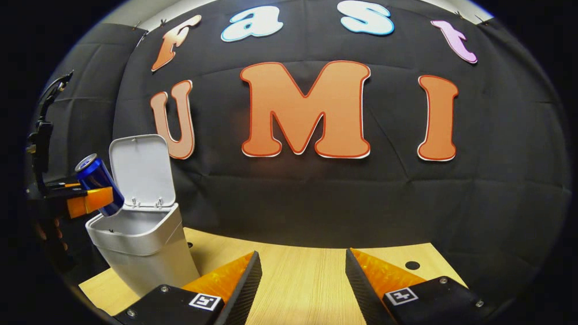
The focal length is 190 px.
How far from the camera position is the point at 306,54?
44.2 cm

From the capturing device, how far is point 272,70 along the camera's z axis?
461 millimetres

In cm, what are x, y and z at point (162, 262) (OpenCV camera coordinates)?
(-23.5, 20.1, 22.9)

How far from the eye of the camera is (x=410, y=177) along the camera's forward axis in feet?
1.50

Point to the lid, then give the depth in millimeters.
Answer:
(141, 170), 353 millimeters

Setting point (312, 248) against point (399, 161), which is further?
point (312, 248)

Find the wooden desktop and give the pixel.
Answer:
(300, 307)

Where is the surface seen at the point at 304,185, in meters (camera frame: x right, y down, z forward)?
(0.044, 0.074, 0.525)

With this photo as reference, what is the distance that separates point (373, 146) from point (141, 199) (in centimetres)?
64.3

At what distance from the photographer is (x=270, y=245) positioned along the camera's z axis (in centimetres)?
60.9

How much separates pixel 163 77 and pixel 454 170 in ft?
3.75

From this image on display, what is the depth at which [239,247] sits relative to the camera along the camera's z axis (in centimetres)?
59.0

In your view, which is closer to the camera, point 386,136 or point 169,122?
point 386,136

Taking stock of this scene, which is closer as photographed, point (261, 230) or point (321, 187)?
point (321, 187)

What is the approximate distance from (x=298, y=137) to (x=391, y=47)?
434 millimetres

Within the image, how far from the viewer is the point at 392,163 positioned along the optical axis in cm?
45.9

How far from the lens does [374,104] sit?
433 mm

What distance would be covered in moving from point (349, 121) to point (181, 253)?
0.54 meters

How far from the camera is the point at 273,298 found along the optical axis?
0.35 metres
